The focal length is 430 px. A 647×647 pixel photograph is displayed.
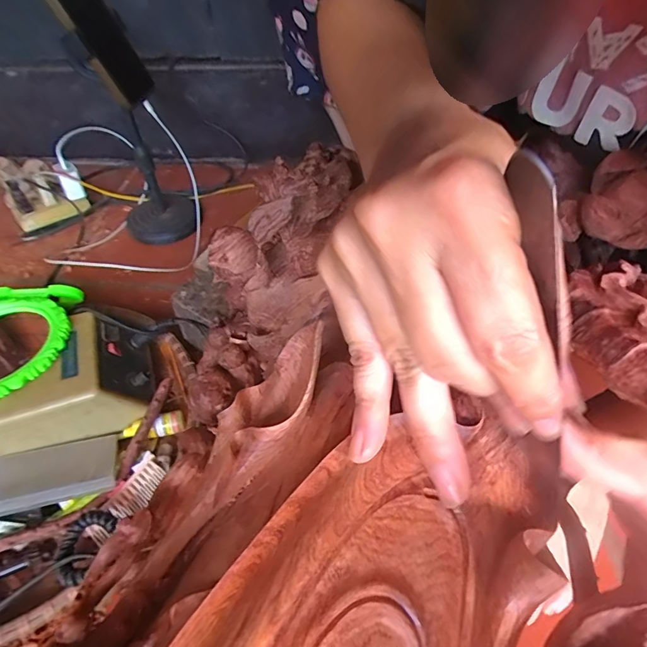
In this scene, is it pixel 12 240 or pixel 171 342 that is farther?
pixel 12 240

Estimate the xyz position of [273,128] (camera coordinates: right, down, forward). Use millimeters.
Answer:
(-86, -338, 748)

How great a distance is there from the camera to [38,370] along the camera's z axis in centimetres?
38.0

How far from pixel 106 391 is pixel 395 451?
32.5 centimetres

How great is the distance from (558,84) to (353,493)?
0.237m

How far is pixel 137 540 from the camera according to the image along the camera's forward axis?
0.159 meters

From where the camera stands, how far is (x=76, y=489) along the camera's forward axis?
0.354m

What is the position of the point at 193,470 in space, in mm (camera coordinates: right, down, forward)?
(-57, 64, 188)

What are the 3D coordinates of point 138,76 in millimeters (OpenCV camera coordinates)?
(-272, -363, 634)

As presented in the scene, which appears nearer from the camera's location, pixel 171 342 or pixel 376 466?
pixel 376 466

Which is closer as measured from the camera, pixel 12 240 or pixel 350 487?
pixel 350 487

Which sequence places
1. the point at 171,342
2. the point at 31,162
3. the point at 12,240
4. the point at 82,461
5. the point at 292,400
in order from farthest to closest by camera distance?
the point at 31,162, the point at 12,240, the point at 171,342, the point at 82,461, the point at 292,400

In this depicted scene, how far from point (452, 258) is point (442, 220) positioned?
1.1cm

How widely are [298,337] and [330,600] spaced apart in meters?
0.105

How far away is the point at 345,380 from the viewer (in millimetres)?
194

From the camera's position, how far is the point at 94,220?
667 mm

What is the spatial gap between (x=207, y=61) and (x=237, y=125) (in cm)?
9.8

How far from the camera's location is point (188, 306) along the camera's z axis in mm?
444

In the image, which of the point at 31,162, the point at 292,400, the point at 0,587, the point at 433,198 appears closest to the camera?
the point at 433,198

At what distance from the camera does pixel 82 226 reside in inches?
25.87

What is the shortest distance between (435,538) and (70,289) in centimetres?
45.0

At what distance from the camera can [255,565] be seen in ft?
0.405

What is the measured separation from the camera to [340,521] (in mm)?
129
